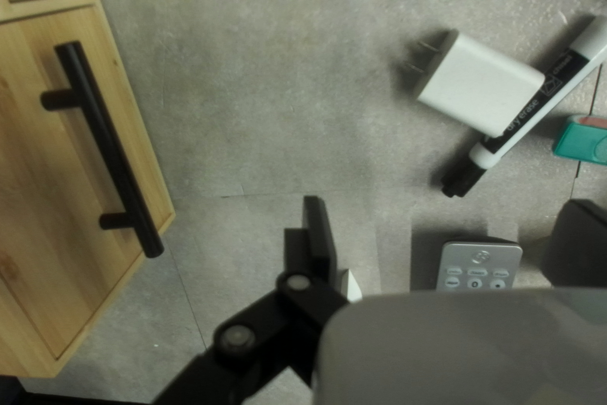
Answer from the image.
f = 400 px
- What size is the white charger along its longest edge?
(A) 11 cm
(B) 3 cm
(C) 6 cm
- (C)
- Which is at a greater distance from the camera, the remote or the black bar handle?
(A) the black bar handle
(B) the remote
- (B)
